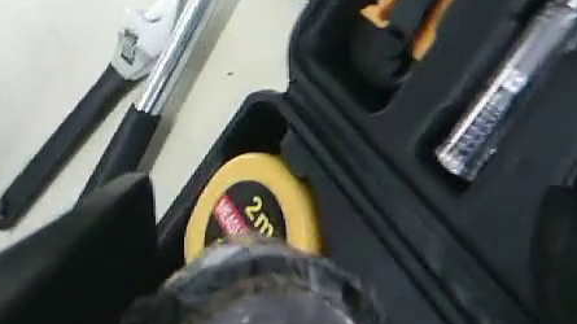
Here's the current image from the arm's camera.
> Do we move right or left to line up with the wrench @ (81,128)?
Left.
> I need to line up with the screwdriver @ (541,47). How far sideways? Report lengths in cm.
5.5 centimetres right.
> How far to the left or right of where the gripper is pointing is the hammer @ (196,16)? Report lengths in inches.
2.5 inches left.
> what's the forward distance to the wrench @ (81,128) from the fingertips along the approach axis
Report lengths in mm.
215 millimetres.
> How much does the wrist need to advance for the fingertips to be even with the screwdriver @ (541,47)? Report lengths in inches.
2.4 inches.
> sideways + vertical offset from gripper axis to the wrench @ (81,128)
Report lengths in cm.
13.4 centimetres left; 7.9 centimetres down.
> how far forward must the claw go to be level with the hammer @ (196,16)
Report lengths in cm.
19.4 centimetres.
